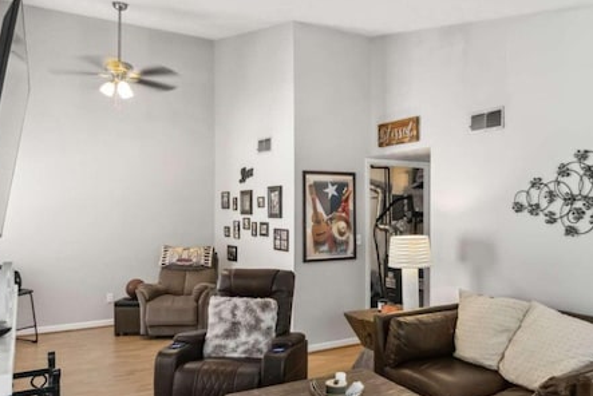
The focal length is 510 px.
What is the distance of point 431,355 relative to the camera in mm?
3475

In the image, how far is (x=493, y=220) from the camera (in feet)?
13.3

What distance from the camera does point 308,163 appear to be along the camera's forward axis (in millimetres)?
5296

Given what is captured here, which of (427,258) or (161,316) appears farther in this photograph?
(161,316)

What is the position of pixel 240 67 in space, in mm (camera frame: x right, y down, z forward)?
(-675, -1598, 6380)

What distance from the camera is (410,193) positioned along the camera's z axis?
6.28m

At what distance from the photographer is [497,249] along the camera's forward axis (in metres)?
4.01

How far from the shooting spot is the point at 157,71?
264 inches

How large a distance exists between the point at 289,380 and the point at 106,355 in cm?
278

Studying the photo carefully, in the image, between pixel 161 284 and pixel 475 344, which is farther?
pixel 161 284

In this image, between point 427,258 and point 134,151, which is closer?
point 427,258

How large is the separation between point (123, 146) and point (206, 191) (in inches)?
46.4

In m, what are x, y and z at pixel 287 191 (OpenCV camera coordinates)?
(-0.09, -0.06, 5.33)

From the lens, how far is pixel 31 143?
613 centimetres

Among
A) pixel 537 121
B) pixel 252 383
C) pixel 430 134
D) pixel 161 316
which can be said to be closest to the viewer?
pixel 252 383

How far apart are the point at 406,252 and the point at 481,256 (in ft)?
2.09

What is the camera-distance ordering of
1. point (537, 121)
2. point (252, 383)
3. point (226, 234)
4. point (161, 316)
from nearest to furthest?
point (252, 383)
point (537, 121)
point (161, 316)
point (226, 234)

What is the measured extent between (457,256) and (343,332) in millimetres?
1663

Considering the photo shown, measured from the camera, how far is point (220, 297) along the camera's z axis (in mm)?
3761

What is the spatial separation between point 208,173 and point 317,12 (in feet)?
9.92

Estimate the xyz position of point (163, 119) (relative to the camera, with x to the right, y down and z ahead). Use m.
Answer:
(-1.71, -1.01, 6.82)

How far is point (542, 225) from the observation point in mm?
3647

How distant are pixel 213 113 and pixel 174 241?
1817 millimetres
